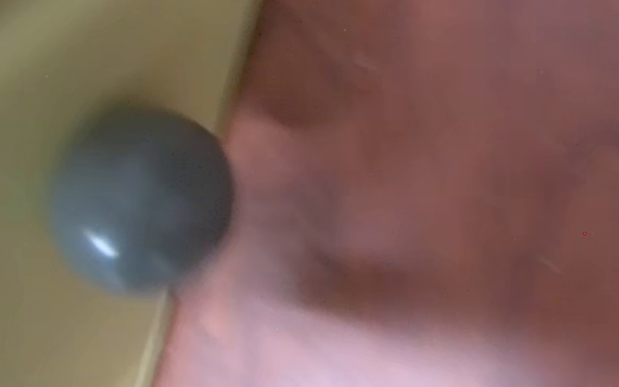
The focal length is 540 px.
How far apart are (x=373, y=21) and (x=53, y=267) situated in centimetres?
7.4

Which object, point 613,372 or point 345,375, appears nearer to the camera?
point 613,372

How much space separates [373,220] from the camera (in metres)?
0.11

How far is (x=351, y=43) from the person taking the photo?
0.357 feet

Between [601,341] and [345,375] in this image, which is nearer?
[601,341]

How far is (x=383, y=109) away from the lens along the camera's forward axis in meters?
0.11

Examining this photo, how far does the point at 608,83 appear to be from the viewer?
3.49 inches

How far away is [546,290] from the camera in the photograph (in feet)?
0.32

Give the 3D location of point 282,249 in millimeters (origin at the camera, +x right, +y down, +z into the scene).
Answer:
(-5, 11, 122)

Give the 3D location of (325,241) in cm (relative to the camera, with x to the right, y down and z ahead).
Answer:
(0.4, 0.9, 11.7)

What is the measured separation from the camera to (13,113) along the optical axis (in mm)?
86

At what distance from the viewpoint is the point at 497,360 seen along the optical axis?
104 millimetres

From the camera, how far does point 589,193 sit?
0.09m

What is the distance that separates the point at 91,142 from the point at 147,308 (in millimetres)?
48

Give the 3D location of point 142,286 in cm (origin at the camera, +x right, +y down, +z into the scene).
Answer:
(-2.8, 1.5, 10.0)

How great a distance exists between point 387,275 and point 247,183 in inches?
1.45

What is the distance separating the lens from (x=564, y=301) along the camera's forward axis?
0.10 metres

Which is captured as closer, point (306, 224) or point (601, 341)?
point (601, 341)

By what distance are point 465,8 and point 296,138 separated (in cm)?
4.3

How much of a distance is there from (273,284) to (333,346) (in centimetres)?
1.9
